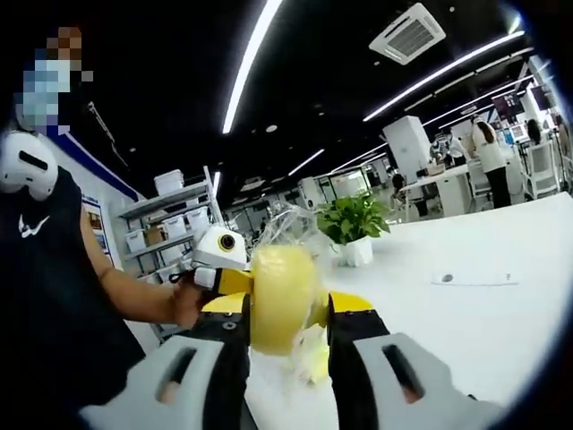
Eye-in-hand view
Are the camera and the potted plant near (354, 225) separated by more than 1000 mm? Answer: No
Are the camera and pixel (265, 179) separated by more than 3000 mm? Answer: Yes
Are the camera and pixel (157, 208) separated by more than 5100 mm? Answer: No
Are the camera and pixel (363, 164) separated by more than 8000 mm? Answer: No
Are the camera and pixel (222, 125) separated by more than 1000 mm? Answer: Yes
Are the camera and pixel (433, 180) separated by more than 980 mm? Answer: Yes
